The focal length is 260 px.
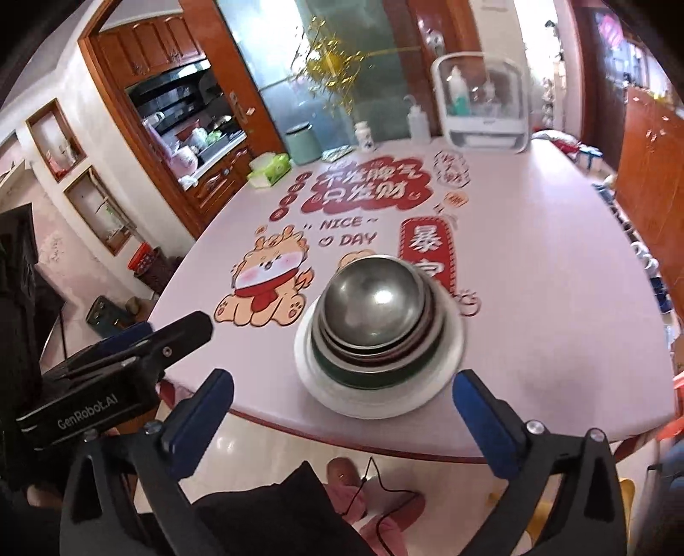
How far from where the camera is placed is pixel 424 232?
45.2cm

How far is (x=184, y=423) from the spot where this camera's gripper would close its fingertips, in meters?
0.082

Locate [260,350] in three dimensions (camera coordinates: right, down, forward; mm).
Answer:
(-132, 90, 397)

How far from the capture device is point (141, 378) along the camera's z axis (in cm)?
7.9

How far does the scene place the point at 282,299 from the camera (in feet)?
1.485

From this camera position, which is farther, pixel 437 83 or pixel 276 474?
pixel 276 474

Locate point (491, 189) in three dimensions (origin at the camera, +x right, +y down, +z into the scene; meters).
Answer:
(0.328, -0.232, 0.477)

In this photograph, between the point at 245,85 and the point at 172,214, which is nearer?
the point at 245,85

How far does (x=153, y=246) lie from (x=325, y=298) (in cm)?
183.7

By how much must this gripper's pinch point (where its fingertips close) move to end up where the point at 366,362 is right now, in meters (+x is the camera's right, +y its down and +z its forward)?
(0.022, 0.032, 0.128)

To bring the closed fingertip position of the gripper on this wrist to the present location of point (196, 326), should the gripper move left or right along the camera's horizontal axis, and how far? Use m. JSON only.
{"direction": "left", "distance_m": 0.083}

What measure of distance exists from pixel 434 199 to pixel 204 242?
25.46 inches

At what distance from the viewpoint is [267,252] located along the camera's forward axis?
1.819 feet

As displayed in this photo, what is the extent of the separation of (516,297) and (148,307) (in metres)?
1.858

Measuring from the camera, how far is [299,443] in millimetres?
1006

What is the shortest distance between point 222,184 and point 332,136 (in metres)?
1.167

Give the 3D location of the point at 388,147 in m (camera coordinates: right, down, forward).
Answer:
(0.148, -0.478, 0.743)

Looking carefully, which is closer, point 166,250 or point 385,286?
point 385,286

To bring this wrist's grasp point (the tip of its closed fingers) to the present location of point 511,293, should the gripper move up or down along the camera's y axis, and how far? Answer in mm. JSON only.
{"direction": "up", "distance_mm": 38}

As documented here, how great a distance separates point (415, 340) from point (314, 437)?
0.609 feet

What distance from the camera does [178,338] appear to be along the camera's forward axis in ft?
0.376

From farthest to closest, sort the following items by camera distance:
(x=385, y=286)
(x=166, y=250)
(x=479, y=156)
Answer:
(x=166, y=250)
(x=479, y=156)
(x=385, y=286)

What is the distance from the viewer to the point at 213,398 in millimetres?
91

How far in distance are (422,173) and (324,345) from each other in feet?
1.681

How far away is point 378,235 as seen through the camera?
48.2cm

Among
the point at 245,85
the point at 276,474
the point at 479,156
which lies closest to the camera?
the point at 479,156

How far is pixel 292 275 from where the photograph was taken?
0.484m
